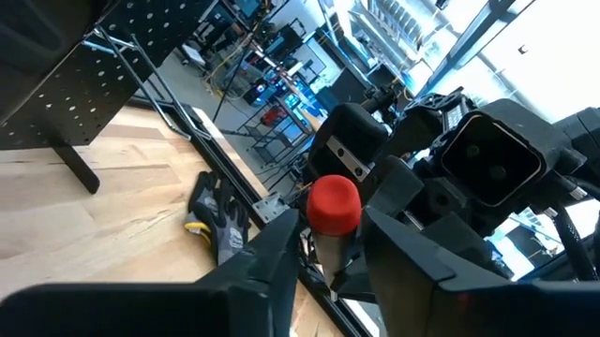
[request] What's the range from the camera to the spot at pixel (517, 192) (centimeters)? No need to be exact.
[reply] approximately 16 centimeters
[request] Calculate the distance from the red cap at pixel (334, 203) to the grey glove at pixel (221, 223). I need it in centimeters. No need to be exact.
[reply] approximately 43 centimeters
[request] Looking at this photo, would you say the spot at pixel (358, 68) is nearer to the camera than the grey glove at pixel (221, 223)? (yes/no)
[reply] no
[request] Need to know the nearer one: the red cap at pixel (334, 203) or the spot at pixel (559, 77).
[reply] the red cap at pixel (334, 203)
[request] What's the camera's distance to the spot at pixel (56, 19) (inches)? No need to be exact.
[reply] approximately 9 inches
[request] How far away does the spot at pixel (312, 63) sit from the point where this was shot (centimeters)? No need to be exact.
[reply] approximately 488 centimeters
